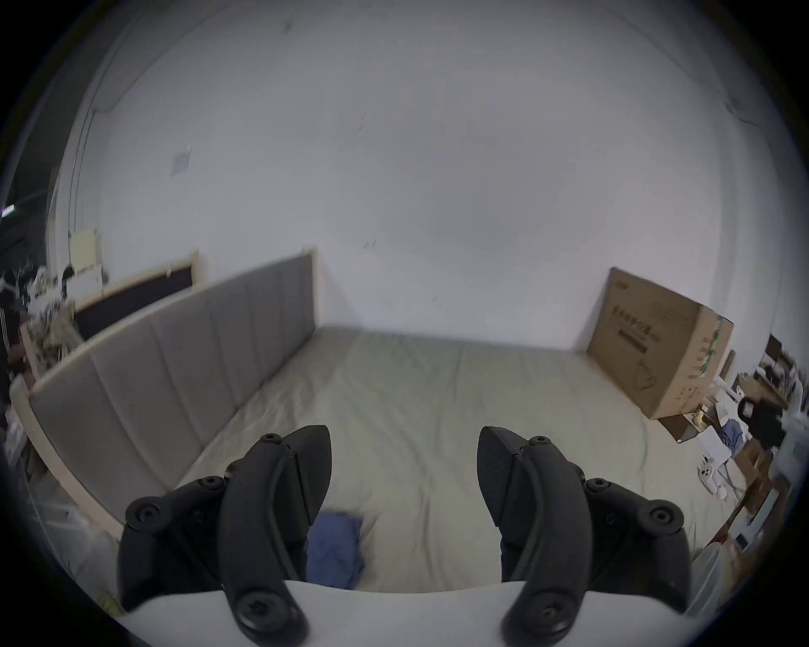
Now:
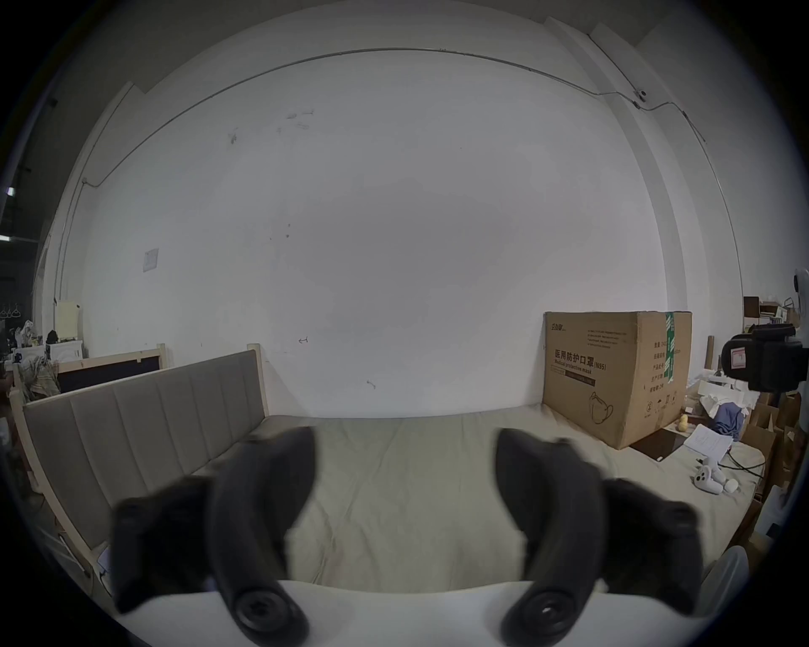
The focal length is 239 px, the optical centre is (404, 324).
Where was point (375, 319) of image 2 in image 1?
[452, 233]
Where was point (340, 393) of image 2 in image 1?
[402, 306]
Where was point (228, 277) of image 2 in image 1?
[280, 173]
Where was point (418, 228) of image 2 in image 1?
[511, 148]
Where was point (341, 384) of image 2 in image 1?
[404, 296]
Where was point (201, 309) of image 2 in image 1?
[245, 210]
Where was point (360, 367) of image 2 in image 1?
[428, 281]
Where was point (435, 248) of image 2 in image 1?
[526, 172]
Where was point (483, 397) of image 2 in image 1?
[539, 333]
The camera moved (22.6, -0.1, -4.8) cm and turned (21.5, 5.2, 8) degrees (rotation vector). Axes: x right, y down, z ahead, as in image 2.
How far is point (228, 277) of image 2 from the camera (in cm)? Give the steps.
Same point in image 1: (280, 173)
Lens distortion: too large to triangulate
Depth ≈ 109.8 cm
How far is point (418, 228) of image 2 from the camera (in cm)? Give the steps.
Same point in image 1: (511, 148)
Lens distortion: too large to triangulate
Depth ≈ 111.8 cm
